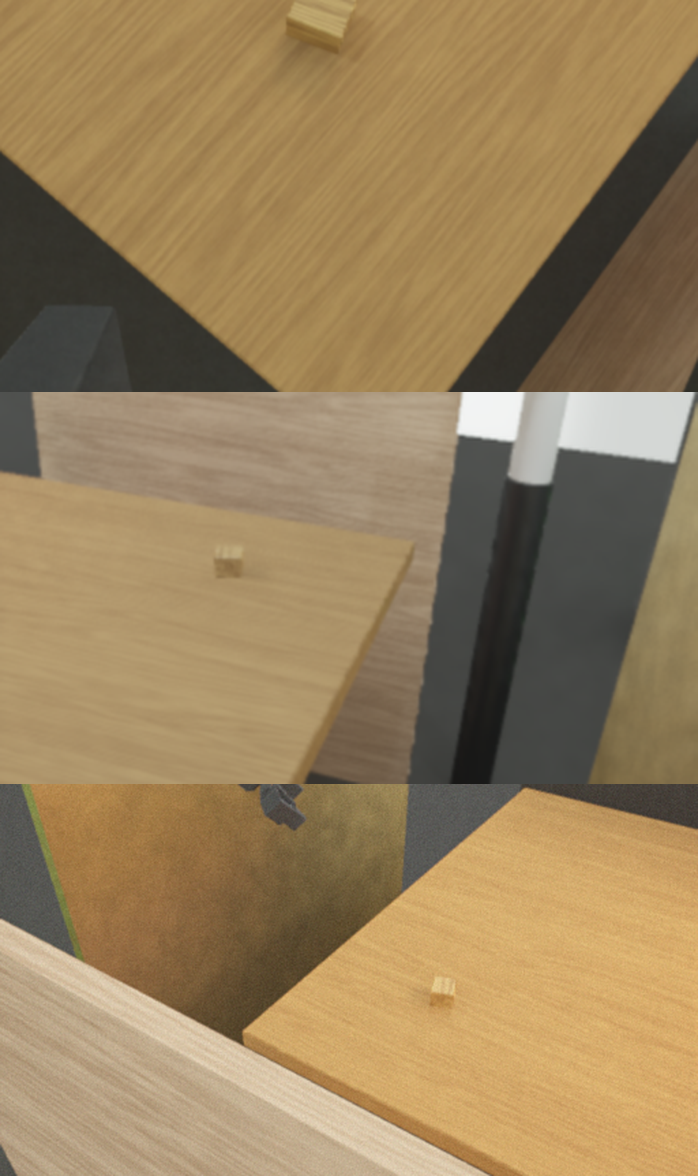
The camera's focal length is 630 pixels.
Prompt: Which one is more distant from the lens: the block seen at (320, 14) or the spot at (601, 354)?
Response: Of the two, the block seen at (320, 14) and the spot at (601, 354), the farther is the spot at (601, 354).

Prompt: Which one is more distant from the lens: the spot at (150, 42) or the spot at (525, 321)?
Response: Of the two, the spot at (150, 42) and the spot at (525, 321), the farther is the spot at (525, 321).

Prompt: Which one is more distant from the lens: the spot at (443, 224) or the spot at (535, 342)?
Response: Of the two, the spot at (443, 224) and the spot at (535, 342), the farther is the spot at (535, 342).

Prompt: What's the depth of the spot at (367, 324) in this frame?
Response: Seen from the camera, the spot at (367, 324) lies at a depth of 15.0 in.

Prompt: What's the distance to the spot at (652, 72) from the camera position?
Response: From the viewpoint of this photo, the spot at (652, 72) is 17.2 in away.

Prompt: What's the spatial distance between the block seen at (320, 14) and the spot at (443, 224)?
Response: Measured point to point, the block seen at (320, 14) and the spot at (443, 224) are 6.0 in apart.

